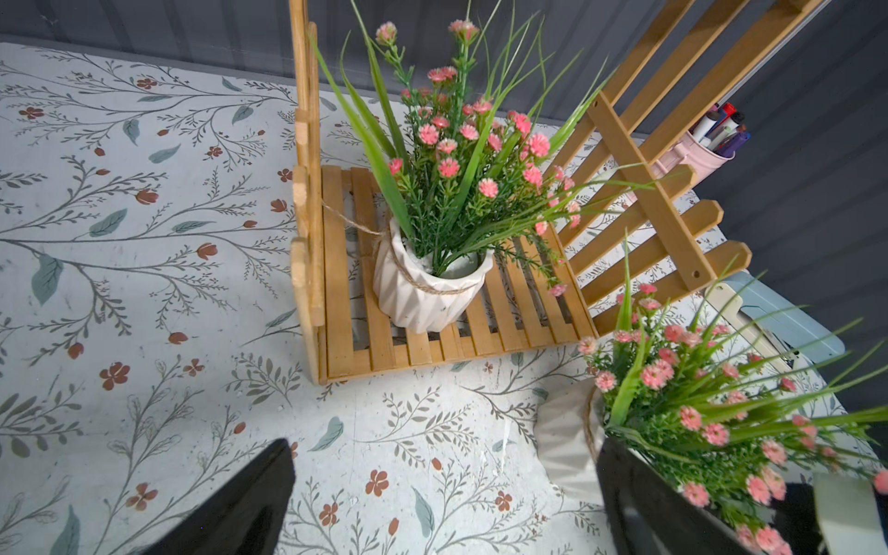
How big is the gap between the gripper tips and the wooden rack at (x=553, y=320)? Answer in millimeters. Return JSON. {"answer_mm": 264}
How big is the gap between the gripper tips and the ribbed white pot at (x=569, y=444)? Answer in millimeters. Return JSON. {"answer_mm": 194}
